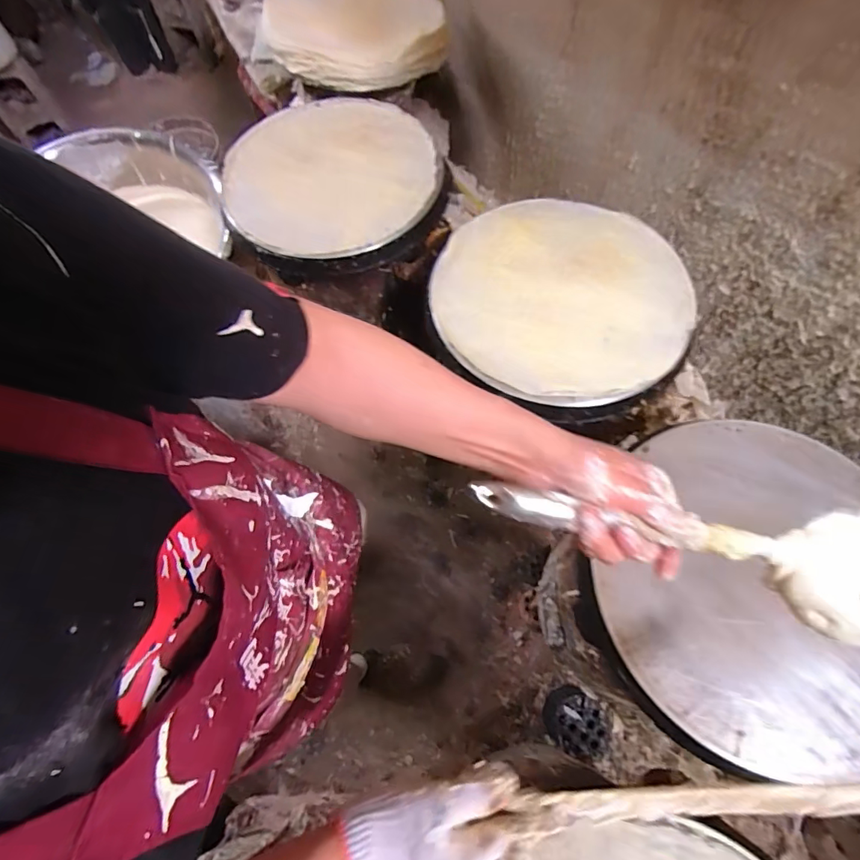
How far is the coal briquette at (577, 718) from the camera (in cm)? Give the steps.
Edges: (544, 700), (609, 747)
Physical size ≈ 14.1 cm
Size in pixels = √((609 − 544)² + (747 − 700)²) = 80 px
Focal length ≈ 480 px
Distance from the camera = focal length × physical size ÷ size in pixels = 480 × 14.1 ÷ 80 = 84.6 cm
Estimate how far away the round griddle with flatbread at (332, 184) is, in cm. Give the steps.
Edges: (221, 183), (444, 183)
Physical size ≈ 39.8 cm
Size in pixels = 444 − 221 = 223 px
Distance from the camera = focal length × physical size ÷ size in pixels = 480 × 39.8 ÷ 223 = 85.7 cm
